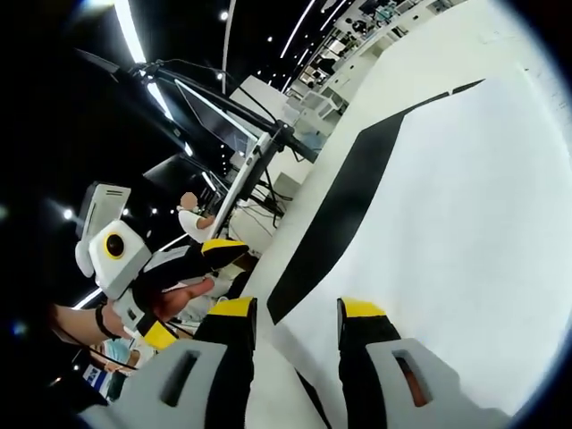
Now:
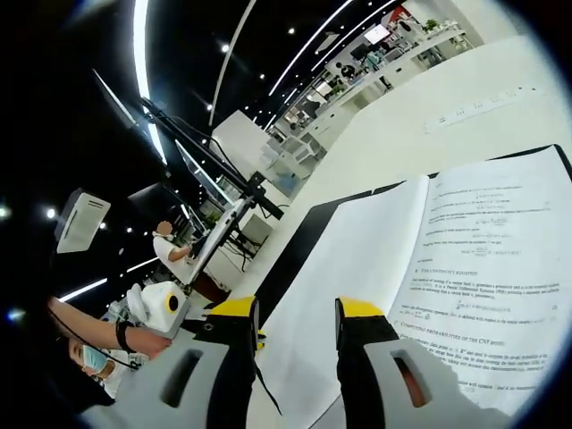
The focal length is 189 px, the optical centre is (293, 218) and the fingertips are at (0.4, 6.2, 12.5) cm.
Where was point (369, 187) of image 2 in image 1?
[440, 91]
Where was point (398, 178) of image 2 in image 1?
[472, 78]
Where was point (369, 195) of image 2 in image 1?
[447, 95]
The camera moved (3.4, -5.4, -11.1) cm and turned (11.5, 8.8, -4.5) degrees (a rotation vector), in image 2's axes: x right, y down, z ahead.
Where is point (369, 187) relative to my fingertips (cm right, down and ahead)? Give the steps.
Match in image 1: (440, 91)
Lens distortion: too large to triangulate
Estimated depth ≈ 29.8 cm
Right of the camera ≈ 12.8 cm
Down from the camera ≈ -5.3 cm
From the fingertips = (right, down, depth) − fingertips = (12.8, -5.3, 29.8) − (0.4, 6.2, 12.5) = (12.4, -11.5, 17.3) cm
If I closed now, would that point be between the fingertips? no
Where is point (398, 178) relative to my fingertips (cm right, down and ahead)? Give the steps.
Match in image 1: (472, 78)
Lens distortion: too large to triangulate
Estimated depth ≈ 24.8 cm
Right of the camera ≈ 15.7 cm
Down from the camera ≈ -6.0 cm
From the fingertips = (right, down, depth) − fingertips = (15.7, -6.0, 24.8) − (0.4, 6.2, 12.5) = (15.3, -12.2, 12.3) cm
If I closed now, would that point be between the fingertips? no
